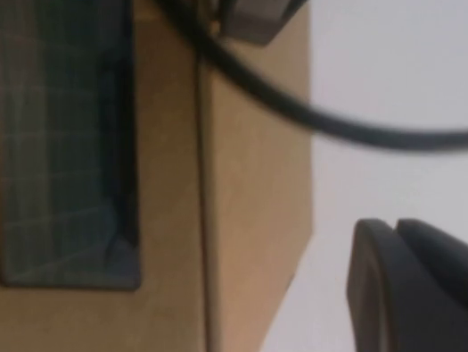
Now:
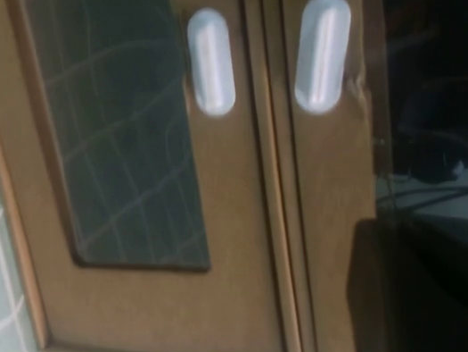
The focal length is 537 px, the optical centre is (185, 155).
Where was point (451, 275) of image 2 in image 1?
on the gripper
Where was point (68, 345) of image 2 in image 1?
out of view
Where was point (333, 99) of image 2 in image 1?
out of view
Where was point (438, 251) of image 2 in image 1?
on the gripper
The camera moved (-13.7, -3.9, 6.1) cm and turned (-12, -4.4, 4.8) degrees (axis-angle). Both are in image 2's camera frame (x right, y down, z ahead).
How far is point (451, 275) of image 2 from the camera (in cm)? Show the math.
Match in image 1: it moves with the camera, so can't triangulate
Depth by eye ≈ 9.1 cm
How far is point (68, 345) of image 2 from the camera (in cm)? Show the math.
Match in image 1: out of view, so can't triangulate
Depth by eye ≈ 29.0 cm
